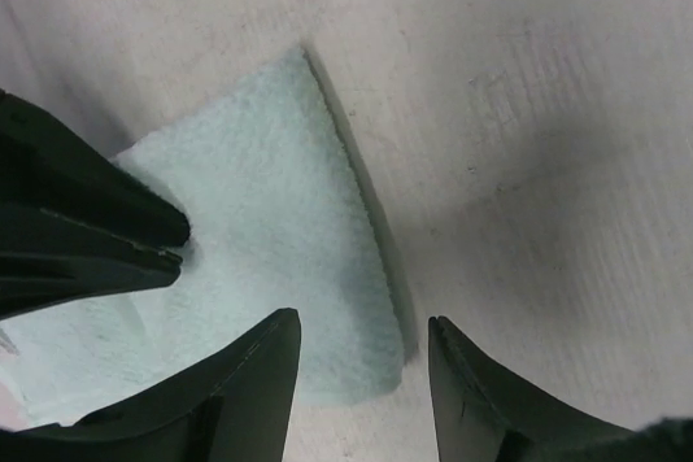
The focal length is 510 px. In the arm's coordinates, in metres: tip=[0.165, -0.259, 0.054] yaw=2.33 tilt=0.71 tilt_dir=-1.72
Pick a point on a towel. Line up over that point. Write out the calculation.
Towel: at (256, 169)
Where the gripper would land: (417, 282)
Gap right in the image ≈ -0.064 m
Gap up in the image ≈ 0.036 m
Image right, in the arm's axes = (cos(yaw), sin(yaw)) = (cos(2.33), sin(2.33)) = (-0.688, 0.725)
Image up, in the arm's axes = (-sin(yaw), cos(yaw)) = (-0.725, -0.688)
Move = gap right * image right + gap up * image up = -0.064 * (-0.688, 0.725) + 0.036 * (-0.725, -0.688) = (0.018, -0.071) m
Target = tip + move = (0.165, -0.259) + (0.018, -0.071) = (0.183, -0.330) m
Length of the move = sqrt(0.018^2 + (-0.071)^2) = 0.073 m
Already lined up (within 0.02 m)? 0.073 >= 0.02, so no
